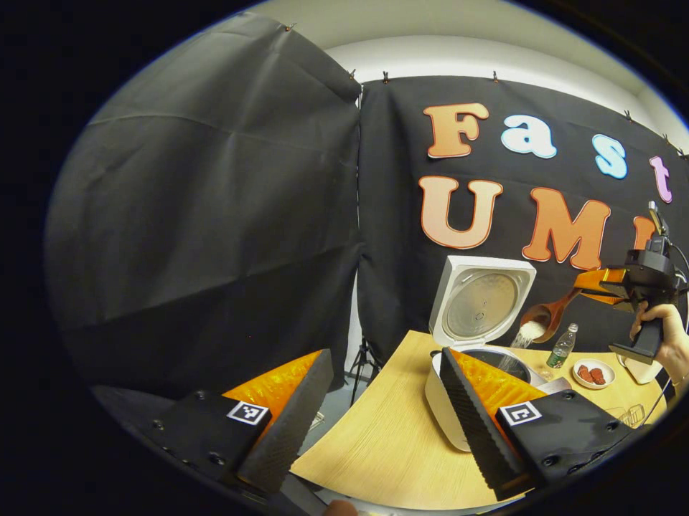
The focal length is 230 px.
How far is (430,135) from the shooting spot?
2.480ft

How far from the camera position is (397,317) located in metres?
1.009

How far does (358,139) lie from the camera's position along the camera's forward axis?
0.927 meters

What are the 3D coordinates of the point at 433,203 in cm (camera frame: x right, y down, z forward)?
(32.3, -23.4, 78.0)

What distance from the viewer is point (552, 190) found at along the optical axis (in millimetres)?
519

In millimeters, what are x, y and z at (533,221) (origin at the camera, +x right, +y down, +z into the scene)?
(641, -146, 579)

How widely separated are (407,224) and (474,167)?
14.87 inches

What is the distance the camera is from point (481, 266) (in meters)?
0.337

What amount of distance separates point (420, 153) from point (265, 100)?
0.625 metres

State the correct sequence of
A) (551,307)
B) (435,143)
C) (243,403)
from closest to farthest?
(243,403) → (551,307) → (435,143)

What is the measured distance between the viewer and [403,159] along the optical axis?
858 millimetres

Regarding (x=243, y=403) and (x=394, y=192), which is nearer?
(x=243, y=403)

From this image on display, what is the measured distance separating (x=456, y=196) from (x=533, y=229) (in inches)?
12.47

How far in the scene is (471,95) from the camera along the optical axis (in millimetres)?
631

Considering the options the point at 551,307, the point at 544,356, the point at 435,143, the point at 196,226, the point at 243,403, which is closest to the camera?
the point at 243,403

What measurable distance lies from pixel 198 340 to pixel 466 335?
0.593 metres

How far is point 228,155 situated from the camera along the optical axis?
16.87 inches

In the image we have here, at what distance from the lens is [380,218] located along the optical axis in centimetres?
93.8

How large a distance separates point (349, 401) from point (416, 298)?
95.2cm

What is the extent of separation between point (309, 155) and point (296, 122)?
0.137 m

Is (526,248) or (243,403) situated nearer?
(243,403)

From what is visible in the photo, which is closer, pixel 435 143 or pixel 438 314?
pixel 438 314

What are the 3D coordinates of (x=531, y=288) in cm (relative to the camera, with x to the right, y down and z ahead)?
(65.2, 12.7, 60.4)
